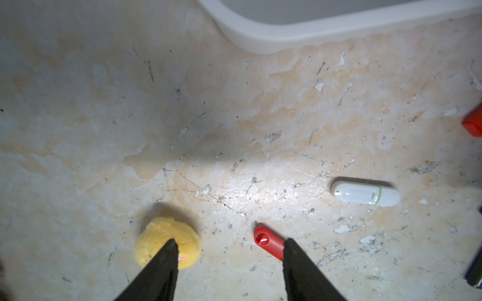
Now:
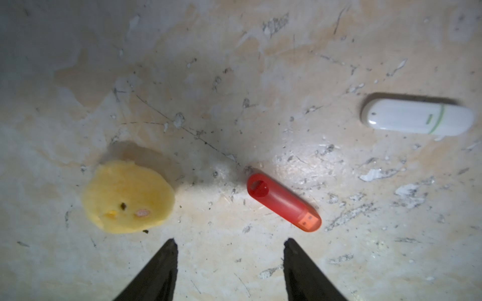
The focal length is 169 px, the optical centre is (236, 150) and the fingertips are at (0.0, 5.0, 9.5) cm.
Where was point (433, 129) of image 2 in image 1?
[377, 202]
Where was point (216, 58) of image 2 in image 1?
[235, 153]
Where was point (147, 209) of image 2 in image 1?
[184, 255]
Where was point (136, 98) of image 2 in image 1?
[178, 175]
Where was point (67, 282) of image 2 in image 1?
out of view
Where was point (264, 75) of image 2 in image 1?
[266, 164]
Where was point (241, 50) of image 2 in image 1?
[251, 149]
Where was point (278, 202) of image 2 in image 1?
[276, 249]
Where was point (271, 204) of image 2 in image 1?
[271, 250]
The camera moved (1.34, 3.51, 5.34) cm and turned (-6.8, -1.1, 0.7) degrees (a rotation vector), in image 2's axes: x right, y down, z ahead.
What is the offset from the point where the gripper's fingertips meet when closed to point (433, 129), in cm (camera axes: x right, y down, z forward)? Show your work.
Same point in image 1: (377, 202)
Lens distortion: small
Without the rotation = (377, 202) rotated by (6.8, 1.1, -0.7) degrees = (379, 180)
Disparity in x = 379 − 433 = -54 px
Pixels from centre = 379 − 236 = 143 px
Depth = (focal length × move right − pixels from centre × move ahead) / disparity = (169 × 1.34 − 143 × 5.34) / (-54) = (226.46 − 763.62) / (-54) = -537.16 / (-54) = 9.9 cm
Right of the camera = (x − centre x) × depth / focal length = (433 − 236) × 9.9 / 169 = 11.5 cm
Down from the camera = (y − centre y) × depth / focal length = (129 − 150) × 9.9 / 169 = -1.2 cm
From the fingertips = (right, down, depth) − fingertips = (11.5, -1.2, 9.9) − (0.0, 5.0, 9.5) = (11.5, -6.2, 0.4) cm
Is that point where the fingertips would close? no
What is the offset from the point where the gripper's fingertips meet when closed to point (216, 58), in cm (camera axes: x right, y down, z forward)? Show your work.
Same point in image 1: (235, 153)
Lens distortion: small, but non-square pixels can throw off triangulation
Depth ≈ 10.0 cm
Right of the camera ≈ -1.2 cm
Down from the camera ≈ -5.1 cm
From the fingertips = (right, down, depth) − fingertips = (-1.2, -5.1, 10.0) − (0.0, 5.0, 9.5) = (-1.2, -10.1, 0.5) cm
Is that point where the fingertips would close? no
